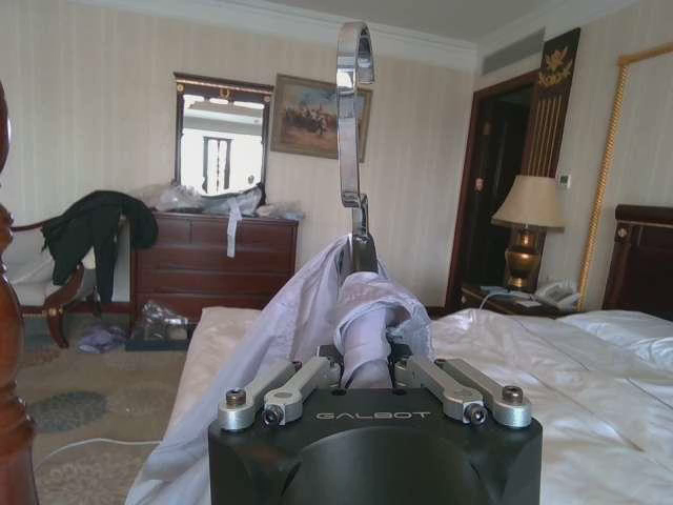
The estimated depth of the point at (506, 37) from the camera is 3.29 m.
As far as I can tell, the point at (545, 307) is 2.27 m from the camera.
Along the camera's viewing axis, the point at (610, 304) is 2.23 m out.
The depth at the point at (60, 153) is 3.10 m.
The point at (303, 160) sits 3.55 m from the camera.
Given the point at (545, 321) and the point at (387, 235), the farther one from the lens is the point at (387, 235).
Between the point at (545, 307) and the point at (303, 160), the distance is 2.22 m.
